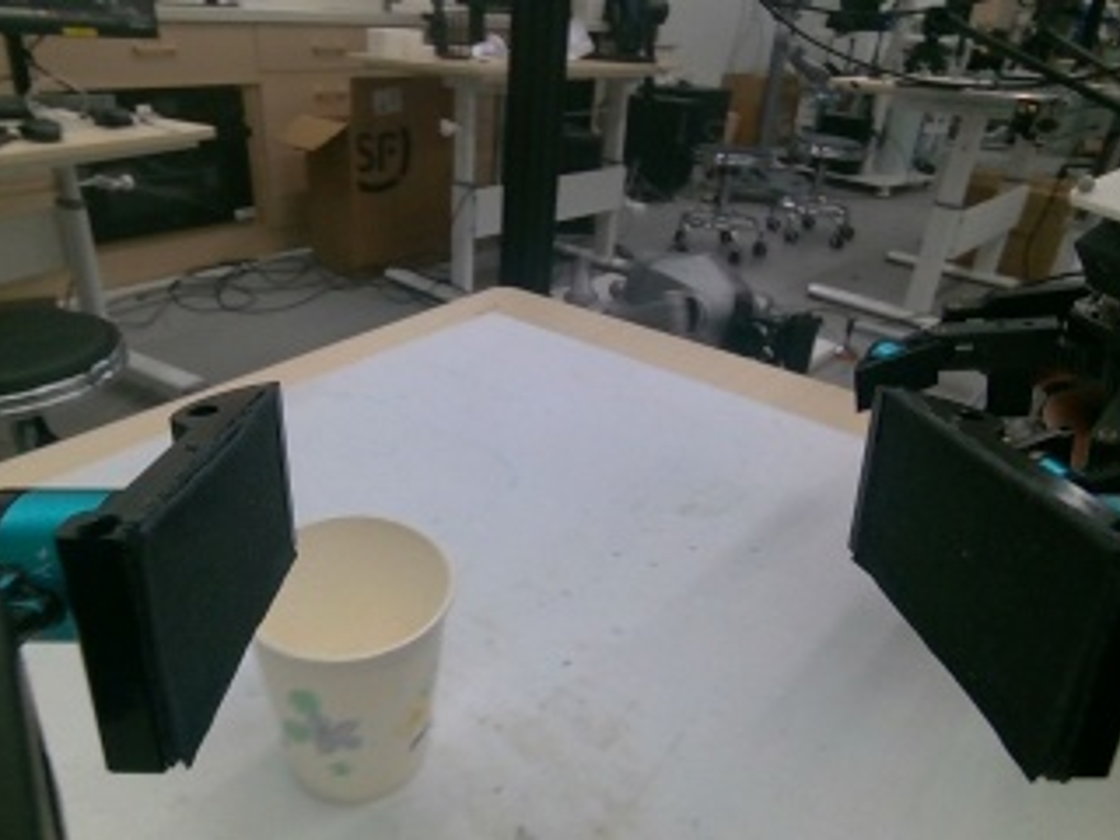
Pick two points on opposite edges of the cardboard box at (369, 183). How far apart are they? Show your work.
Actual span: about 60.4 cm
Edge pixels: (363, 78), (375, 270)
Span in pixels = sqrt((375 - 363)^2 + (270 - 78)^2) = 192 px
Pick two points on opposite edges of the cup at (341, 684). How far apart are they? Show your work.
Actual span: about 9.6 cm
Edge pixels: (324, 795), (369, 518)
Span in pixels = sqrt((369 - 324)^2 + (795 - 518)^2) = 281 px
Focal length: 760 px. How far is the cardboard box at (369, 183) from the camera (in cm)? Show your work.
Distance = focal length * actual span / span in pixels = 760 * 60.4 / 192 = 239.1 cm
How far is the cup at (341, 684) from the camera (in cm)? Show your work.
Distance = focal length * actual span / span in pixels = 760 * 9.6 / 281 = 26.0 cm
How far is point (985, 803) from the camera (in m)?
0.278
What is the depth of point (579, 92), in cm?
279.2
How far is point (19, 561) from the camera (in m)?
0.075
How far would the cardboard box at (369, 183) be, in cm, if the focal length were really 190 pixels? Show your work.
Distance = focal length * actual span / span in pixels = 190 * 60.4 / 192 = 59.8 cm
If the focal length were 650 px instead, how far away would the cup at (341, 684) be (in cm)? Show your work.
Distance = focal length * actual span / span in pixels = 650 * 9.6 / 281 = 22.2 cm
